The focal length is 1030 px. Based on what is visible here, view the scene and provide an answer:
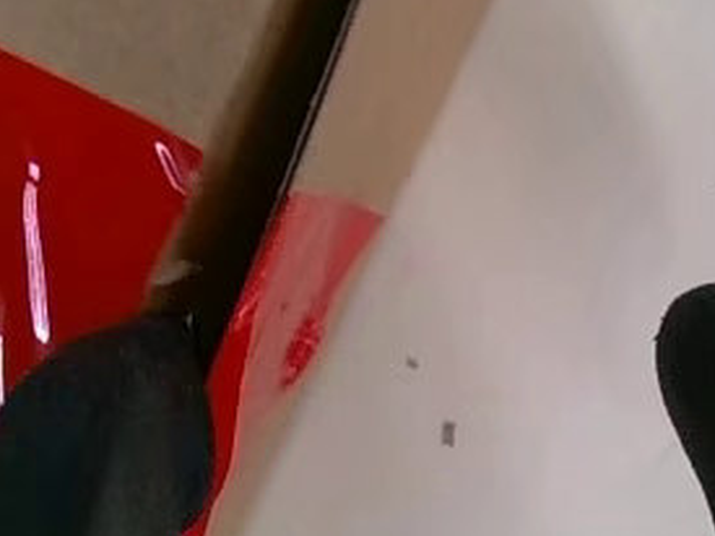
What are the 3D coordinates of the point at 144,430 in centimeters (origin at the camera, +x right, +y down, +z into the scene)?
(-1.7, 1.3, 8.3)

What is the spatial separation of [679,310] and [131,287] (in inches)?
2.13

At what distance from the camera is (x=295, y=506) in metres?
0.151

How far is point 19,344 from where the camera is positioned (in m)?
0.106

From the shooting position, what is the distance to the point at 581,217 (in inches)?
5.56

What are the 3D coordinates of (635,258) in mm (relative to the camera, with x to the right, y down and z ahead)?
(38, -1, 139)

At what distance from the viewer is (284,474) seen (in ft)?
0.500

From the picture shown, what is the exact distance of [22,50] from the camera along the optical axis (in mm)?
107

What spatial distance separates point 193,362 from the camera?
0.331ft

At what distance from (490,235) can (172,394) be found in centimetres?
6.7

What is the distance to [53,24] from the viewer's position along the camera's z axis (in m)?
0.105

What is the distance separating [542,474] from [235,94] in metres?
0.071

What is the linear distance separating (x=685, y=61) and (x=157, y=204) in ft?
0.257

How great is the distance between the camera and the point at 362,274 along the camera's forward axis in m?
0.151

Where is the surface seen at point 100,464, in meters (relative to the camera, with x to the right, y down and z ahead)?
(-0.018, 0.014, 0.072)

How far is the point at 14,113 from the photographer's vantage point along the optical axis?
0.107 m
